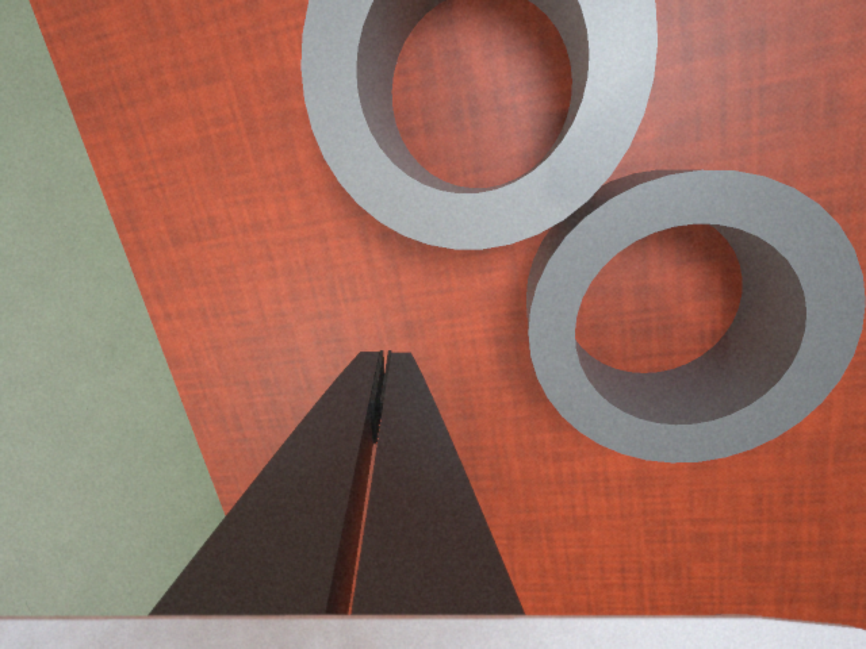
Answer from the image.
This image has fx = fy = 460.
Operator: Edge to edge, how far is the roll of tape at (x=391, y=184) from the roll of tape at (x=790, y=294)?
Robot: 0.4 centimetres
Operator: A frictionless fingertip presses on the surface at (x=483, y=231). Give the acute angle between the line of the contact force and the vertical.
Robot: 0°
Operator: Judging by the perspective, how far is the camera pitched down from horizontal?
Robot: 69°
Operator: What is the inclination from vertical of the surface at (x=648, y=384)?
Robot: 0°
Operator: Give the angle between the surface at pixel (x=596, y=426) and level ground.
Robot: 0°
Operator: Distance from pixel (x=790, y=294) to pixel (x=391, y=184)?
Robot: 14.7 centimetres
